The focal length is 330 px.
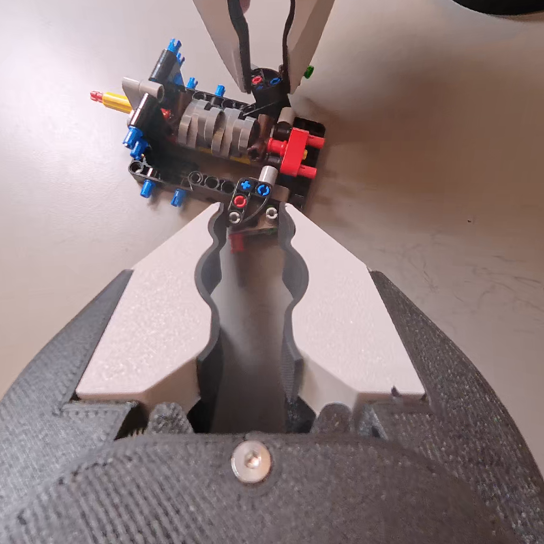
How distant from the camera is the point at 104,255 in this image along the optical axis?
0.15m

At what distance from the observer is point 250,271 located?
155 millimetres

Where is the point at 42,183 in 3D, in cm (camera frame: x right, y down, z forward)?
(-11.8, -4.6, 15.5)

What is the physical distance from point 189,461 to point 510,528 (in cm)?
4.7

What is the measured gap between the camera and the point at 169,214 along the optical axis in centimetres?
15.8

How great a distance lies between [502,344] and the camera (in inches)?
6.25

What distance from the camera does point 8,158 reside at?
0.16 m

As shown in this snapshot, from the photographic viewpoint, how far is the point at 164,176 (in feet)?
0.50

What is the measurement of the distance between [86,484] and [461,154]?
0.689ft

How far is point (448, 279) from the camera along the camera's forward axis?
16.4 cm

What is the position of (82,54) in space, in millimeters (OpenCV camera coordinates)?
(-114, -131, 175)

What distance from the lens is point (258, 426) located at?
14.1cm

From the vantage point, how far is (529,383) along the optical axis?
0.16 metres

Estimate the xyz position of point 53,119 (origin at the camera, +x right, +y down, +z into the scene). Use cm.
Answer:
(-12.1, -8.5, 16.4)

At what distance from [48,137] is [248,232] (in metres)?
0.12
